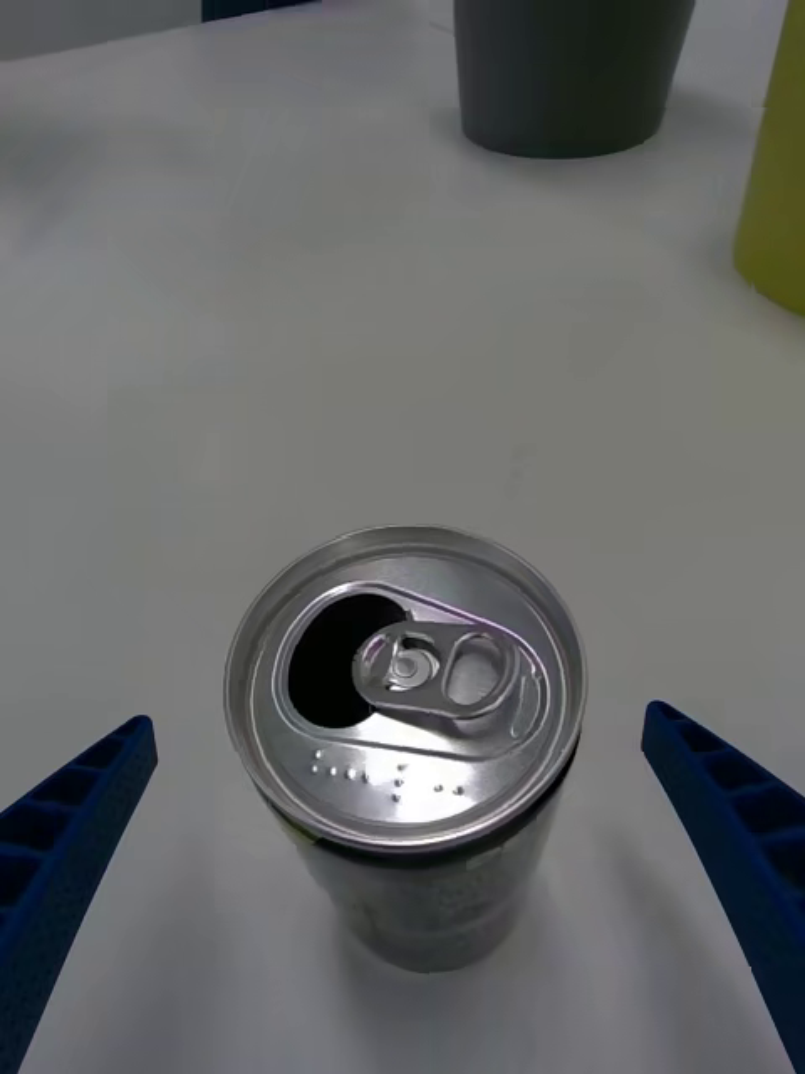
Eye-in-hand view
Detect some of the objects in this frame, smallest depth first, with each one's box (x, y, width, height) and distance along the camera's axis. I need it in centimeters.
- silver soda can: [225, 527, 360, 445]; 9.1 cm
- dark gray cup: [454, 0, 240, 158]; 44.2 cm

